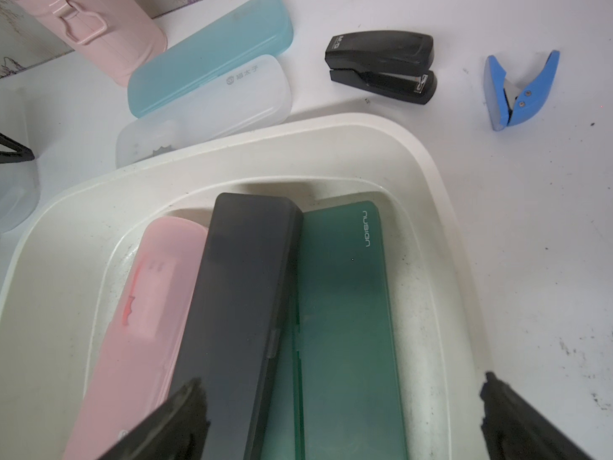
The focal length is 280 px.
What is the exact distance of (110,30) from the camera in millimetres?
356

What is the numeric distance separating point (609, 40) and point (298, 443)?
1.271ft

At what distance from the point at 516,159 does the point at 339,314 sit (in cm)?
18.4

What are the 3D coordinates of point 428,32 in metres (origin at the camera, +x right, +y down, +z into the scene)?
(0.123, -0.183, 0.271)

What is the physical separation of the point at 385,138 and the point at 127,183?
0.732 ft

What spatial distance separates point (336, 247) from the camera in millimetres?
226

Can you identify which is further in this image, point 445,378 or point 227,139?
point 227,139

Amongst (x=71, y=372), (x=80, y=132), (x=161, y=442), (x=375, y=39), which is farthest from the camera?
(x=80, y=132)

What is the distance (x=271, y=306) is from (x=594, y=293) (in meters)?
0.23

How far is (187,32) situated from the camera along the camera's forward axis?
408 mm

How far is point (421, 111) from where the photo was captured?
25.3cm

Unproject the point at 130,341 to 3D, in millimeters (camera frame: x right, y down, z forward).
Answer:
(-147, 88, 258)

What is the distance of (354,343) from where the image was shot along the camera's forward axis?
0.667 feet

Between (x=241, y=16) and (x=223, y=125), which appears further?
(x=241, y=16)

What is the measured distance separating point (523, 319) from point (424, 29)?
0.871 feet

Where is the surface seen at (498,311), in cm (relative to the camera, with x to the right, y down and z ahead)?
(14.2, 5.6, 19.2)

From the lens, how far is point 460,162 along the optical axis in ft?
0.75

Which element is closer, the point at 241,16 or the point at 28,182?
the point at 241,16

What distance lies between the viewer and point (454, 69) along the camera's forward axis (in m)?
0.25

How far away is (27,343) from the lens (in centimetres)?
27.1

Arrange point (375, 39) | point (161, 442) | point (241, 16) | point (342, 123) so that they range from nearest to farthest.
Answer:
point (161, 442), point (342, 123), point (375, 39), point (241, 16)

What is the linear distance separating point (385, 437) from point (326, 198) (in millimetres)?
180

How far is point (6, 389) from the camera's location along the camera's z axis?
25.4 cm
